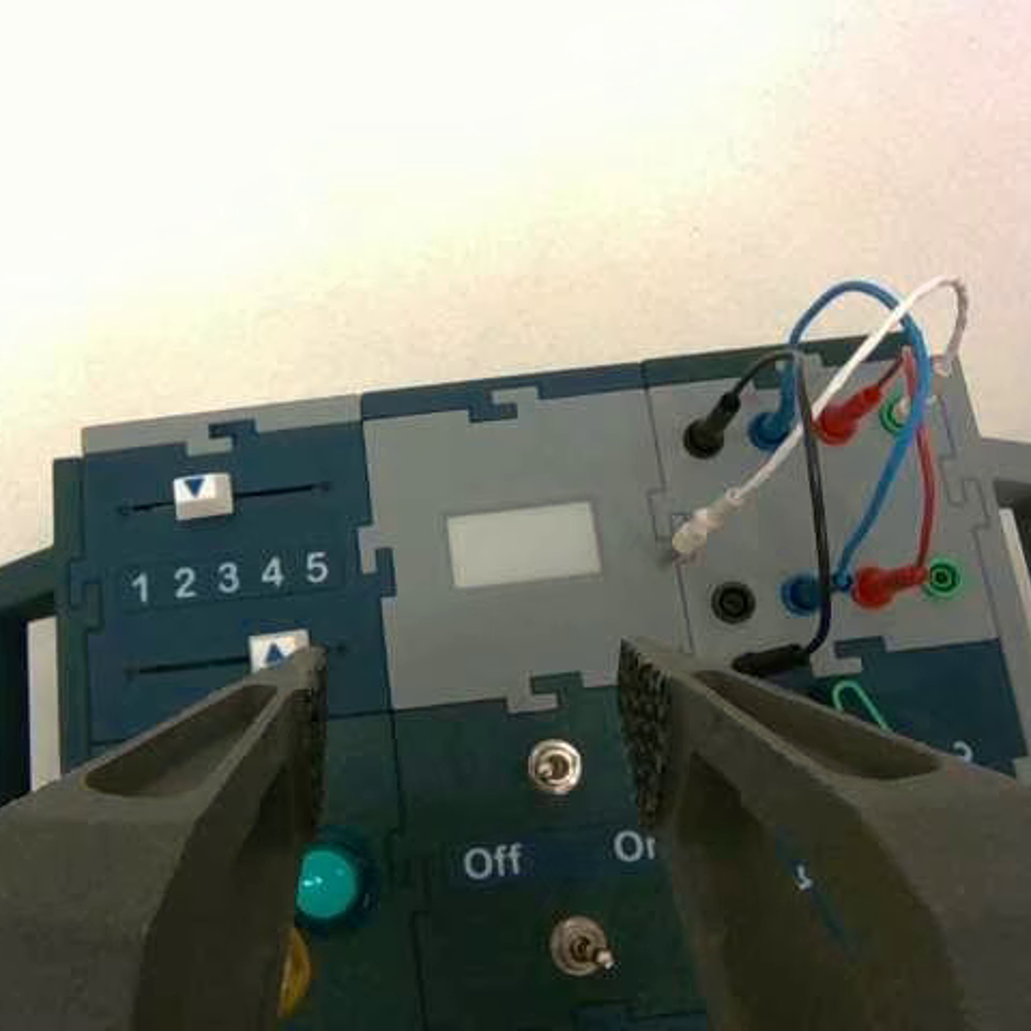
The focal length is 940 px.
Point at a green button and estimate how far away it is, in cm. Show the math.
Pixel: (329, 892)
Edge pixels: (328, 847), (328, 920)
Apparent size = 920 − 847 = 73 px
True size ≈ 2.1 cm
Depth = focal length × true size ÷ apparent size = 940 × 2.1 ÷ 73 = 27.0 cm
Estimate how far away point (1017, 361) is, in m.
0.415
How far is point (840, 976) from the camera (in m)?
0.100
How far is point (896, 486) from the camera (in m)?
0.313
